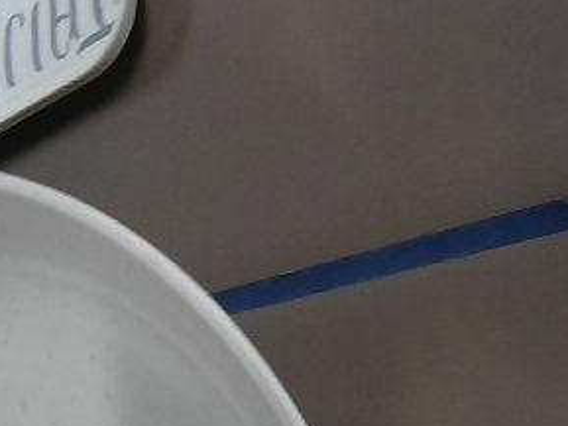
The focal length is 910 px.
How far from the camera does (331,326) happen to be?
31.5cm

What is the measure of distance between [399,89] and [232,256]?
0.286 feet

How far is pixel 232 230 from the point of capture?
0.34 meters

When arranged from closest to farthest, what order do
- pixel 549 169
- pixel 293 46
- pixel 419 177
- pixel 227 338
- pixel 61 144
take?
pixel 227 338 → pixel 549 169 → pixel 419 177 → pixel 293 46 → pixel 61 144

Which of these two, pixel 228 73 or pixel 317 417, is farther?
pixel 228 73

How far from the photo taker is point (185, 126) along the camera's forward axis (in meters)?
0.35

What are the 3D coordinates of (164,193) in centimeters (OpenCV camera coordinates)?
(-4.6, -0.8, 35.4)

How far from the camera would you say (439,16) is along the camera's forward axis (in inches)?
11.83

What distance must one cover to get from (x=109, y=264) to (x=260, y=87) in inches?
6.27

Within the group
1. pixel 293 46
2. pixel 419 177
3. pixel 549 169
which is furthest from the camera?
pixel 293 46

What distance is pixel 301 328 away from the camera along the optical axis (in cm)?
32.1

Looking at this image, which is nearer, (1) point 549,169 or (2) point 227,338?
(2) point 227,338

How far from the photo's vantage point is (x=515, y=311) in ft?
0.93

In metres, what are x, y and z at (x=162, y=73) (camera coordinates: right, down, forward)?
(-0.047, -0.054, 0.357)

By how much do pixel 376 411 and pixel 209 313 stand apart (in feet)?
0.46

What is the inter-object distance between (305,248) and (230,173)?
0.04 meters

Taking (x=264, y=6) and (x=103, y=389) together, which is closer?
(x=103, y=389)

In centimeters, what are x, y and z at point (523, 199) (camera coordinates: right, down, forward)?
(7.5, -0.4, 28.3)

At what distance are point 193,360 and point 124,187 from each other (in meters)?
0.19

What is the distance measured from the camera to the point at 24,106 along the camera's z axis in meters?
0.38

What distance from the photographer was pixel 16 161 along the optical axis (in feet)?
1.29

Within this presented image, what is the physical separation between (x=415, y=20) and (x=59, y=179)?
6.46 inches

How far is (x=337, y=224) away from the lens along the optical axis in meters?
0.32
